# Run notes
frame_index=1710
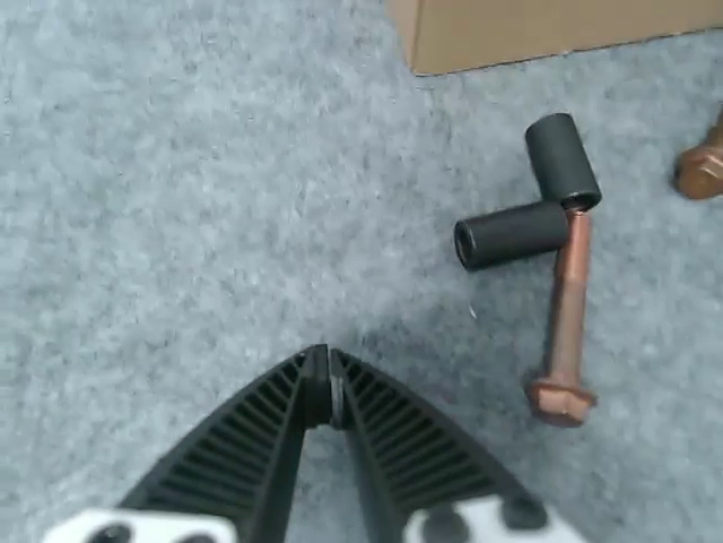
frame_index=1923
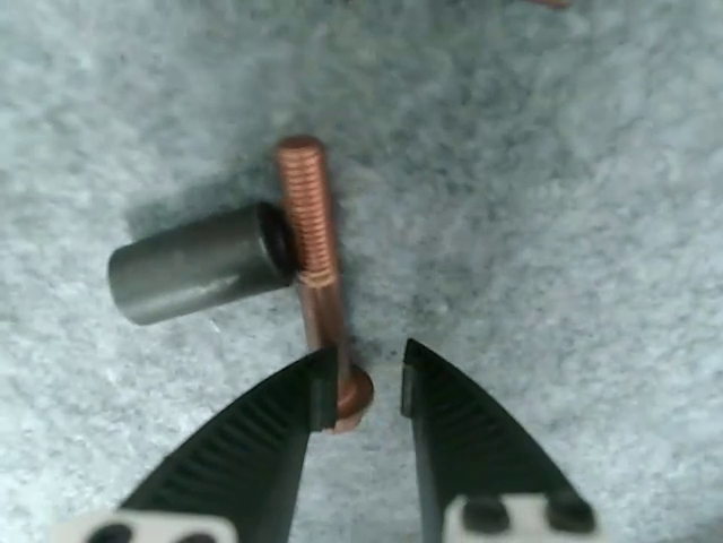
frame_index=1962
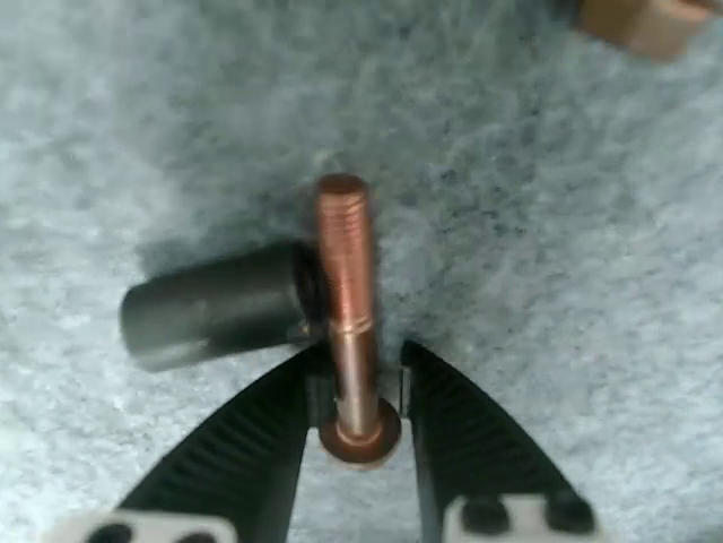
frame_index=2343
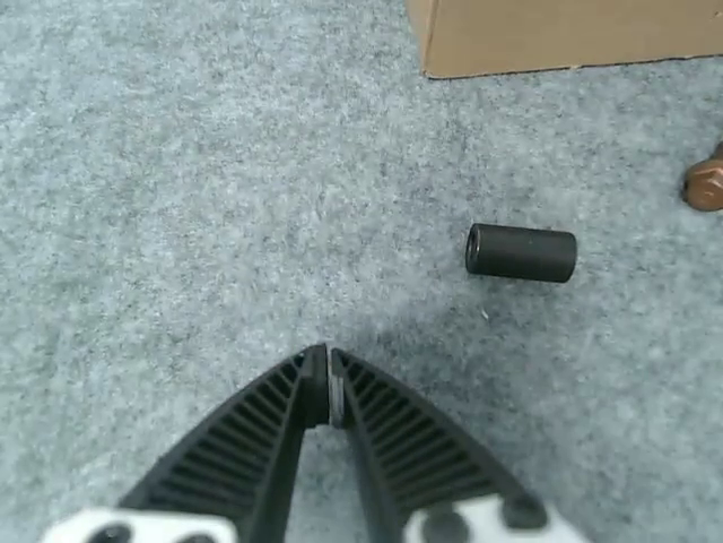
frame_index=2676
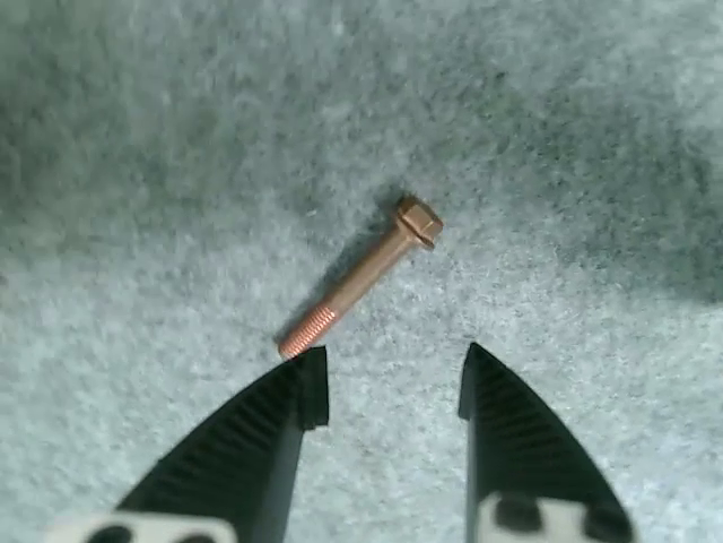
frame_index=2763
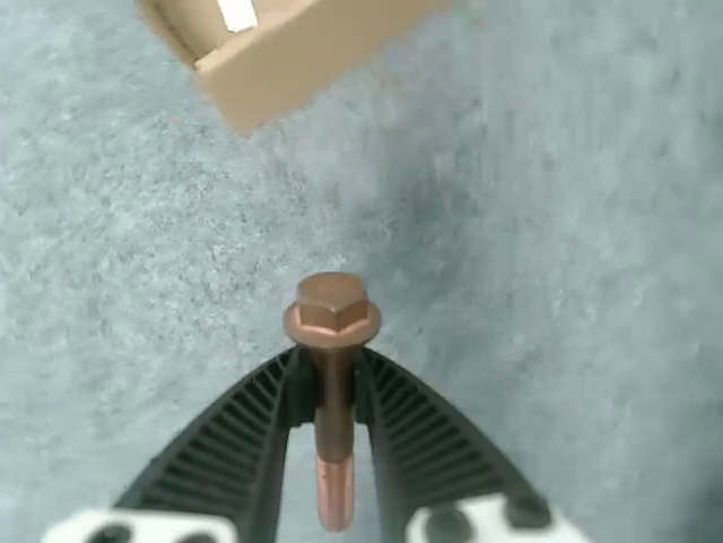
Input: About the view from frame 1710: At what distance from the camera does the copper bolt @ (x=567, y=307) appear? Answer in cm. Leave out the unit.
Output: 16.5
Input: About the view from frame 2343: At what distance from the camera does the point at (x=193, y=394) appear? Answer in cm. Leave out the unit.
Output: 16.7
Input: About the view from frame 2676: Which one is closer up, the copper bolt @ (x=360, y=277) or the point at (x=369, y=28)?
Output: point at (x=369, y=28)
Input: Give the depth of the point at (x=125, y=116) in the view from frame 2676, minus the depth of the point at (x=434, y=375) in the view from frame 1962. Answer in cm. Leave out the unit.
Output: 5.1
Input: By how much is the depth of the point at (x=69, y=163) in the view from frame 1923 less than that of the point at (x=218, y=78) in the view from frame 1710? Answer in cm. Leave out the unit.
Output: 10.9
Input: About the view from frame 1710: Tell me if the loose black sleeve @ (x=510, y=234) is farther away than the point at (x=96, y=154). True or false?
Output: false
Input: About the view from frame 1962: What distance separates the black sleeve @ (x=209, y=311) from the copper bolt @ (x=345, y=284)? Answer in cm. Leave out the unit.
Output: 2.5
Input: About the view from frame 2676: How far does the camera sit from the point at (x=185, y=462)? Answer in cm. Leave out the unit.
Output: 9.0
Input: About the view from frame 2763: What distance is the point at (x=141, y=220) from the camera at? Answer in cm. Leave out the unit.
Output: 30.1
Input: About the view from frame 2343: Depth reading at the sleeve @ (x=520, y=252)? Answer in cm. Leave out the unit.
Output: 17.2
